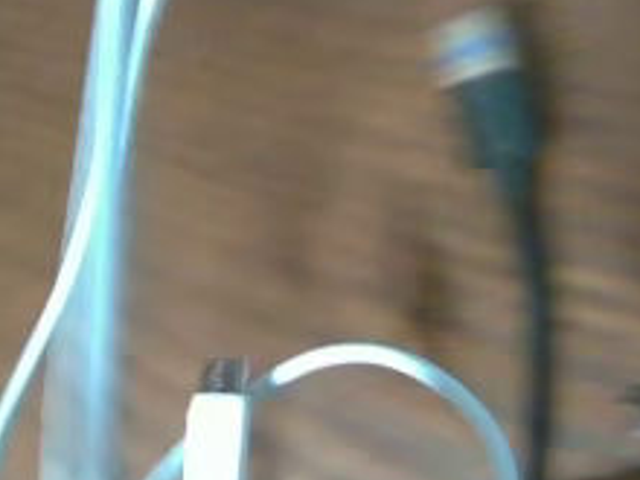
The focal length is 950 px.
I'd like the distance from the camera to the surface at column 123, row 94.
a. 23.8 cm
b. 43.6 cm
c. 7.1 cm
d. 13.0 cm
a.
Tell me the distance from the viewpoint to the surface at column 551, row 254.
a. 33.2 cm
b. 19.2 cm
b.
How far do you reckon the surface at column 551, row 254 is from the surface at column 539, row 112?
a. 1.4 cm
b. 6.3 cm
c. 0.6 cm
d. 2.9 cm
d.
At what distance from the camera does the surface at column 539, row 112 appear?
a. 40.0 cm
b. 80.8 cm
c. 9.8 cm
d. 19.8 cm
d.
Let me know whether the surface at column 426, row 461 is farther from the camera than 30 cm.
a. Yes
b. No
b.
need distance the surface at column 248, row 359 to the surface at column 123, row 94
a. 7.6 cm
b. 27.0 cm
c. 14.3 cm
a.
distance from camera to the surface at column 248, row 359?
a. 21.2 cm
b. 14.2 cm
a.
